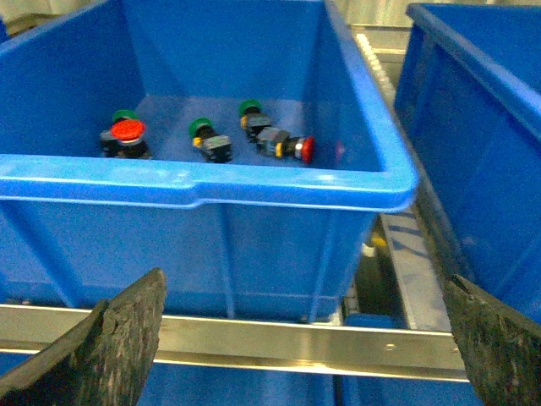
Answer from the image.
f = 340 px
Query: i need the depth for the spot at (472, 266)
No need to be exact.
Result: 13 inches.
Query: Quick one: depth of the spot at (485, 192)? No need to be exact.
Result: 12 inches.
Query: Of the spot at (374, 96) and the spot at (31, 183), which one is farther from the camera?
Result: The spot at (374, 96).
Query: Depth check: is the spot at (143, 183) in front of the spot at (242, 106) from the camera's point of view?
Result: Yep.
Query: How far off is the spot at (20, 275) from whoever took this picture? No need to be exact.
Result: 10 inches.
